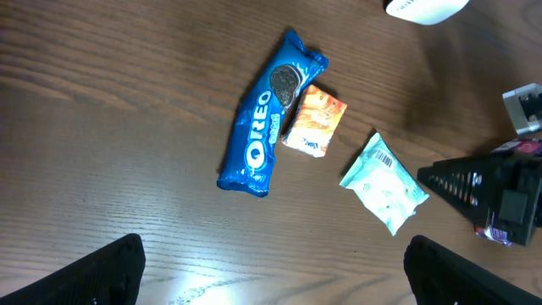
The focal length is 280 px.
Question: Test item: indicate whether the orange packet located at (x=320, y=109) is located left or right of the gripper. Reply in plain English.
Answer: The side of the gripper that the orange packet located at (x=320, y=109) is on is the right.

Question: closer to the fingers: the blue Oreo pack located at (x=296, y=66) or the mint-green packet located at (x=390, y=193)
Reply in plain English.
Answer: Checking the blue Oreo pack against the mint-green packet located at (x=390, y=193), the one nearer my gripper is the blue Oreo pack.

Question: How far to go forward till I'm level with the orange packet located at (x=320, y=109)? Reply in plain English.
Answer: In the pointing direction, the distance still to close between the jaws and the orange packet located at (x=320, y=109) is 0.235 m.

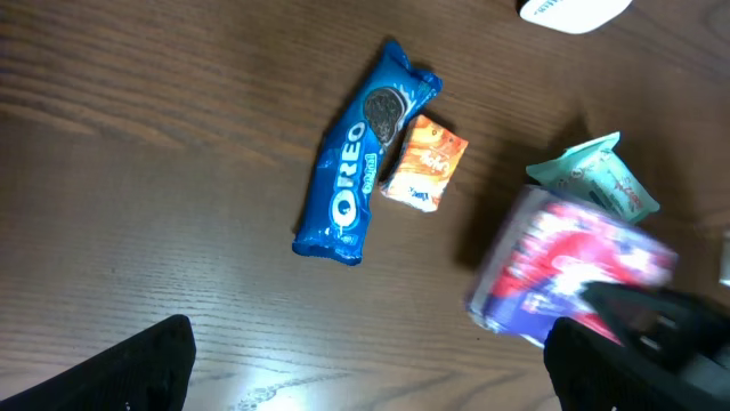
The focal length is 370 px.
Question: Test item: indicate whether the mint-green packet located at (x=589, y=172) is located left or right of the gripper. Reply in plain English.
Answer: The side of the gripper that the mint-green packet located at (x=589, y=172) is on is the right.

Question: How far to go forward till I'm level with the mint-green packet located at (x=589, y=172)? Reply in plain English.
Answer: In the pointing direction, the distance still to close between the jaws and the mint-green packet located at (x=589, y=172) is 0.263 m.

